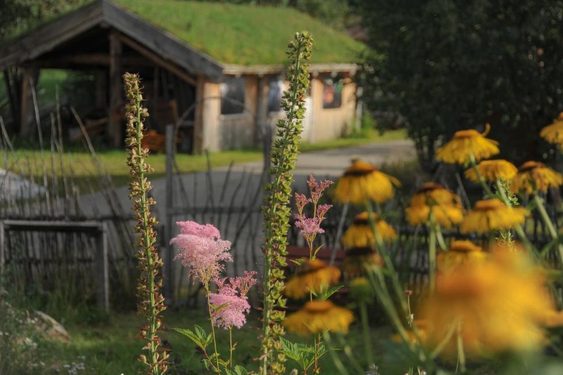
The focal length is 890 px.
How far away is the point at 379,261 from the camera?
168 centimetres

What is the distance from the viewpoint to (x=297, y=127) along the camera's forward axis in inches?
97.7

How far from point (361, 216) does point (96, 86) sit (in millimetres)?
22407

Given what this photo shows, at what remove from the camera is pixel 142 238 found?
2.69 meters

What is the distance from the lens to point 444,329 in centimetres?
173

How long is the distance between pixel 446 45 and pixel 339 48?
13.5m

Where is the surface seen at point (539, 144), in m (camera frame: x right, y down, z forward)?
(3.91, -0.65, 13.54)

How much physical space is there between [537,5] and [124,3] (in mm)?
10050

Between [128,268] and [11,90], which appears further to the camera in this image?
[11,90]

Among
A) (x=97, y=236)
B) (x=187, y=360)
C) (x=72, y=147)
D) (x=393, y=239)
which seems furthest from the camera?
(x=72, y=147)

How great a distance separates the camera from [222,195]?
24.8 feet

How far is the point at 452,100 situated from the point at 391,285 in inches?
255

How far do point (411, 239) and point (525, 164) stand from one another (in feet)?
19.2

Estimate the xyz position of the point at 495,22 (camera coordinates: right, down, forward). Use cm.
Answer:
(295, -227, 1232)

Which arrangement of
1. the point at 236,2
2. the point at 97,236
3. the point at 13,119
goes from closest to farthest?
the point at 97,236 < the point at 13,119 < the point at 236,2

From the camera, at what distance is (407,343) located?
1554 mm

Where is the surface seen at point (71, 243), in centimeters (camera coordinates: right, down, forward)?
(-165, 44, 703)

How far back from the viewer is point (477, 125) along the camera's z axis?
14.0 m

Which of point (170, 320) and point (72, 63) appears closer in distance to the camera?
point (170, 320)

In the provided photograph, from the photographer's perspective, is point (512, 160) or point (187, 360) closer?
point (187, 360)

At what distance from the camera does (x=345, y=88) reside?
27.0 metres

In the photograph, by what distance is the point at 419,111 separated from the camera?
12.9 m

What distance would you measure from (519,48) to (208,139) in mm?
8982
